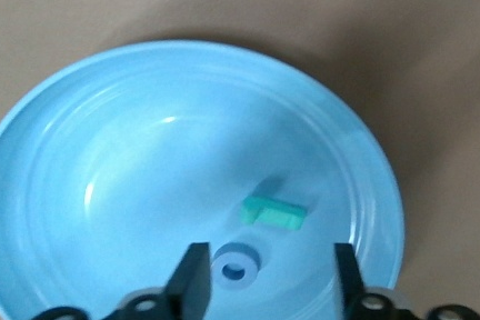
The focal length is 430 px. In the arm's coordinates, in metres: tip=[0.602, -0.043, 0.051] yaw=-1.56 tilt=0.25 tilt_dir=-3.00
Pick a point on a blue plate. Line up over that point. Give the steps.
Blue plate: at (72, 120)
Spot straight below the gripper: (273, 195)
Gap right in the picture ~ -0.089 m
Gap up in the picture ~ 0.043 m
Picture right, in the arm's axes = (cos(yaw), sin(yaw)) = (cos(-1.56), sin(-1.56)) = (0.011, -1.000)
Picture up, in the arm's axes = (-sin(yaw), cos(yaw)) = (1.000, 0.011)
Move = gap right * picture right + gap up * picture up = -0.089 * (0.011, -1.000) + 0.043 * (1.000, 0.011) = (0.042, 0.089) m
Target = tip + move = (0.602, -0.043) + (0.042, 0.089) = (0.644, 0.046) m
Length of the move = sqrt(0.042**2 + 0.089**2) = 0.098 m
Lined up before the move (within 0.02 m)? 0.098 >= 0.02, so no
